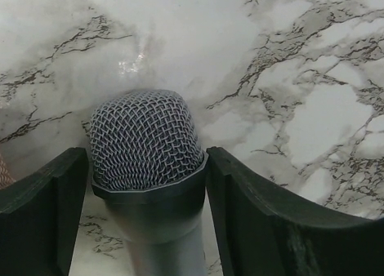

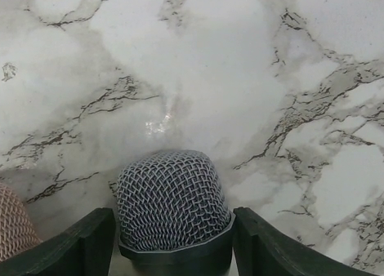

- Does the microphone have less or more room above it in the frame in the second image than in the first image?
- More
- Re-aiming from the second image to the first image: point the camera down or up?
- Down
